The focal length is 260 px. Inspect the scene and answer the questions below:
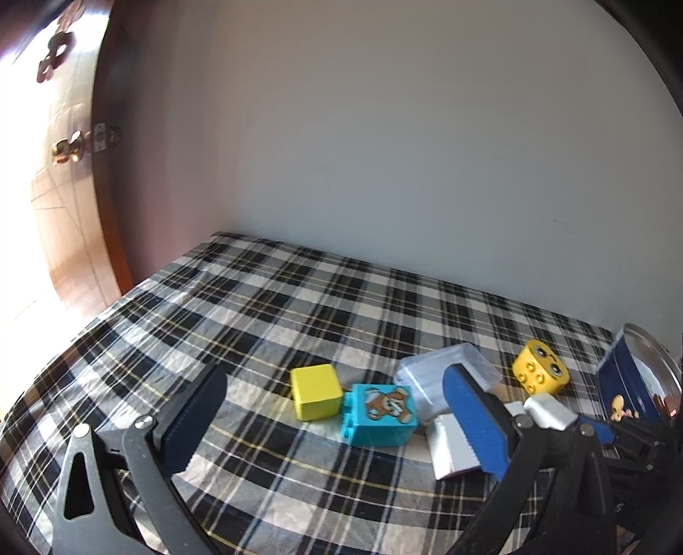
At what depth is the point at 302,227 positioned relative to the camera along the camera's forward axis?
0.379 m

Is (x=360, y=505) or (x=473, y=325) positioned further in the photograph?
(x=473, y=325)

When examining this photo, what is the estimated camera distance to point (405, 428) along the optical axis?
13.7 centimetres

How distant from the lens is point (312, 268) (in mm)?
337

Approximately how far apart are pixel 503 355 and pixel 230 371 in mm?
266

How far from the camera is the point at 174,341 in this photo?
20.5 cm

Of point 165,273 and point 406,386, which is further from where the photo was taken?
point 165,273

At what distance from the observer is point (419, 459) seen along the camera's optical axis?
142 mm

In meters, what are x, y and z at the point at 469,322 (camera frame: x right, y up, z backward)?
(0.158, -0.036, -0.274)

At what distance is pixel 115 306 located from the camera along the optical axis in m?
0.227

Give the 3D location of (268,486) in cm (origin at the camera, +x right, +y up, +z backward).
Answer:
(-3.9, -11.5, -12.0)

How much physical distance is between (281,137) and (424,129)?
19.4cm

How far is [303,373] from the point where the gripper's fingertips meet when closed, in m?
0.048

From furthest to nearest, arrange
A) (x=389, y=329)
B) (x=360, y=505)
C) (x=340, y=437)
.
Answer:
(x=389, y=329) > (x=340, y=437) > (x=360, y=505)

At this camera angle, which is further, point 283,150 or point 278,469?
point 283,150

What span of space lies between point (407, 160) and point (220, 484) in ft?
1.212

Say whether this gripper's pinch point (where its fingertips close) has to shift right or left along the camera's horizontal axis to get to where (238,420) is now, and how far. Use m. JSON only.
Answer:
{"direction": "left", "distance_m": 0.065}

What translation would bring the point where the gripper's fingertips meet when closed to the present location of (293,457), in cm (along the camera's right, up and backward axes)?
(-2.5, -6.9, -0.9)

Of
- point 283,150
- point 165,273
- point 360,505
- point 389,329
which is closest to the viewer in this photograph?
point 360,505

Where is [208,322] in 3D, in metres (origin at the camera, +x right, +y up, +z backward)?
(-0.122, -0.030, -0.232)

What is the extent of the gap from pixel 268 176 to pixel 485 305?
14.11 inches

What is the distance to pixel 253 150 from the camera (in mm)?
338

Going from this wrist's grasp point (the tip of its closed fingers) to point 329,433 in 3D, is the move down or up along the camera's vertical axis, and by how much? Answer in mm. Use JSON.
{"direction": "down", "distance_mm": 60}

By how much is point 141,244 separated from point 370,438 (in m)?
0.652

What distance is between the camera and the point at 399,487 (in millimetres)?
125

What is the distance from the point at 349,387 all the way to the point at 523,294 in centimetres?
31.4

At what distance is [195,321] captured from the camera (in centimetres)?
23.2
